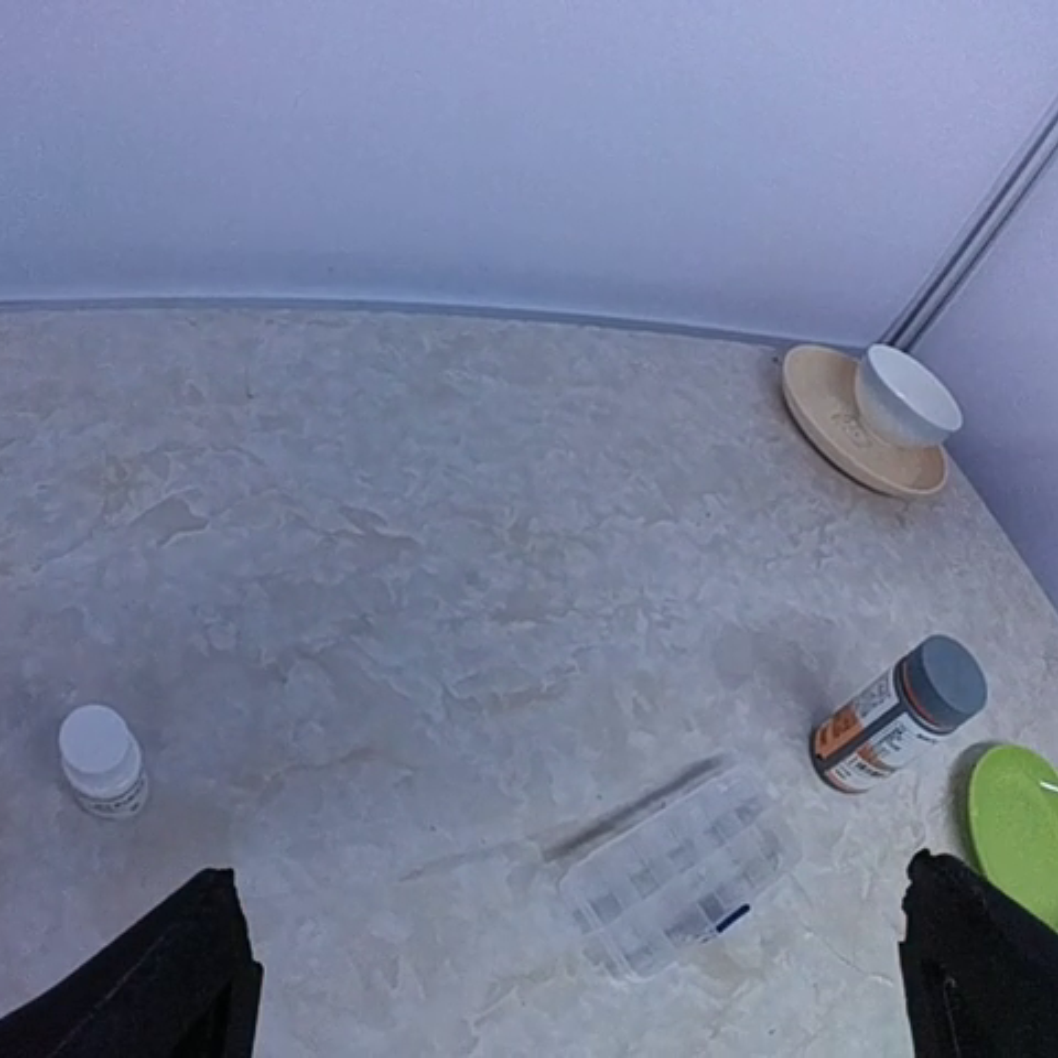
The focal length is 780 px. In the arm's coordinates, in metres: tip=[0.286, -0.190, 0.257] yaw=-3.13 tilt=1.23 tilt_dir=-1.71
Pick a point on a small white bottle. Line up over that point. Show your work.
Small white bottle: pixel (102, 754)
Spot straight below the gripper: (343, 1040)
Offset right in the image: about -0.111 m
Offset up in the image: about 0.082 m
Image right, in the arm's axes = (cos(yaw), sin(yaw)) = (cos(-3.13), sin(-3.13)) = (-1.000, -0.012)
Image up, in the arm's axes = (-sin(yaw), cos(yaw)) = (0.012, -1.000)
Move = offset right * image right + offset up * image up = -0.111 * (-1.000, -0.012) + 0.082 * (0.012, -1.000) = (0.112, -0.081) m
Goal = tip + move = (0.286, -0.190) + (0.112, -0.081) = (0.398, -0.271) m
Length of the move = sqrt(0.112^2 + (-0.081)^2) = 0.138 m
Lined up already (within 0.02 m)? 0.138 >= 0.02, so no
